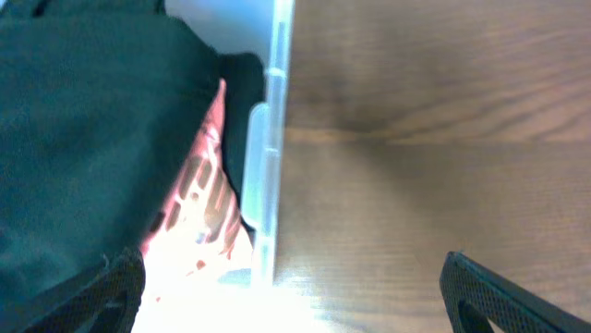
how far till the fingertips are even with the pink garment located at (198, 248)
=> 0.103 metres
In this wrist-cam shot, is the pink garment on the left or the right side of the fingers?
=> left
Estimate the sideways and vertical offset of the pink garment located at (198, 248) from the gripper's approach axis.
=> left: 0.071 metres and down: 0.076 metres
